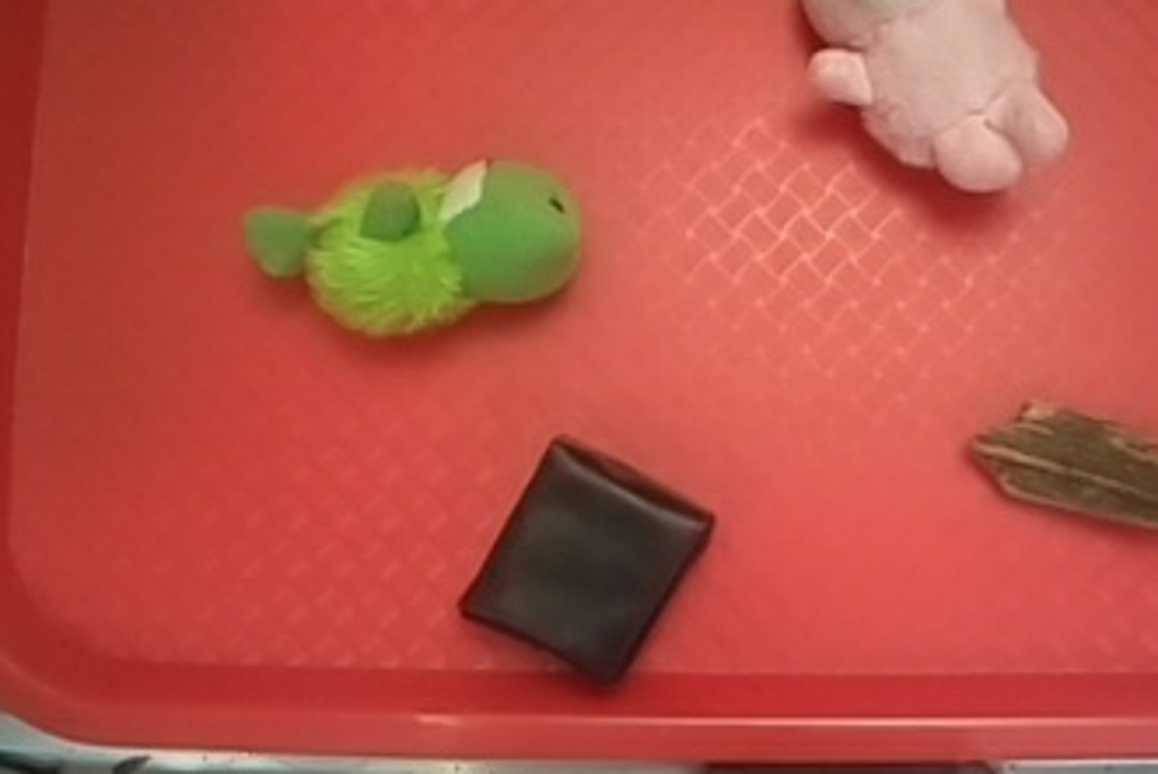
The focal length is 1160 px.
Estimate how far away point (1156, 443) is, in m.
0.279
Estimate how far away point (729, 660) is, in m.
0.286
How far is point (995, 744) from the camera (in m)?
0.269
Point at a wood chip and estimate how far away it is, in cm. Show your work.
Pixel: (1065, 460)
Edges: (1106, 516), (1126, 427)
Size in the image = √((1126 − 1106)² + (516 − 427)²) = 91 px
Physical size ≈ 2.3 cm
Distance = focal length × physical size ÷ size in the image = 1160 × 2.3 ÷ 91 = 29.3 cm
